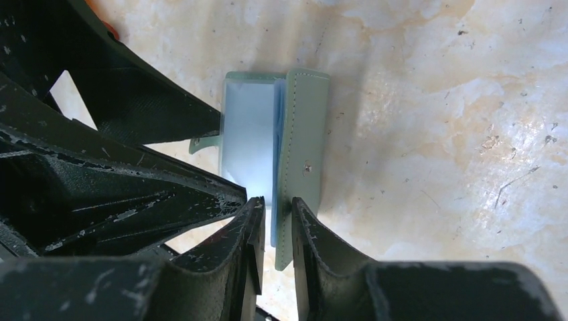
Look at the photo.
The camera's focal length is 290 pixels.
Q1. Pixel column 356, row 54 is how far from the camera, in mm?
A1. Approximately 187mm

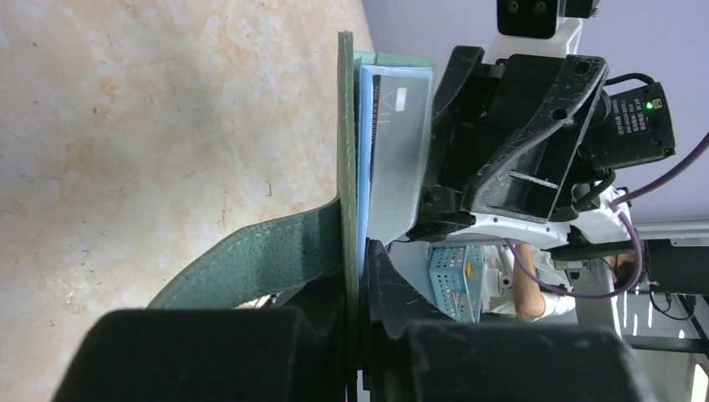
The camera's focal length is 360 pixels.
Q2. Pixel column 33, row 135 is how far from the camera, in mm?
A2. Approximately 184mm

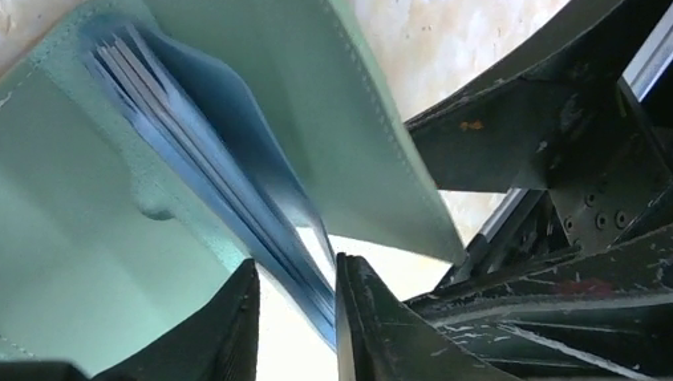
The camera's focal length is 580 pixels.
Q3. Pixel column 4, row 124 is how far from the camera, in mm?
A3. Approximately 140mm

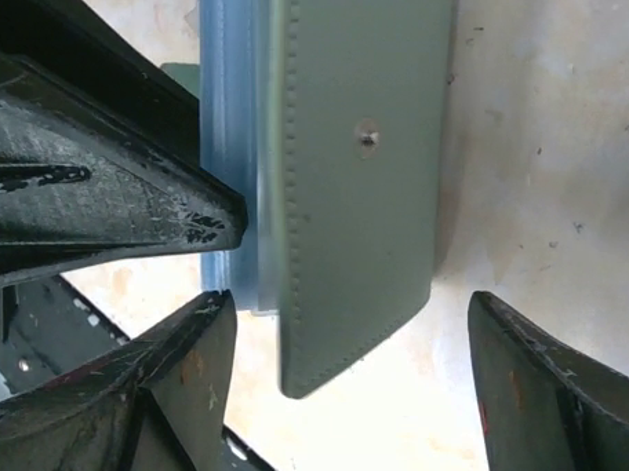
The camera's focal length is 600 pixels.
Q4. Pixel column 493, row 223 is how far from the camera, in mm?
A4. Approximately 169mm

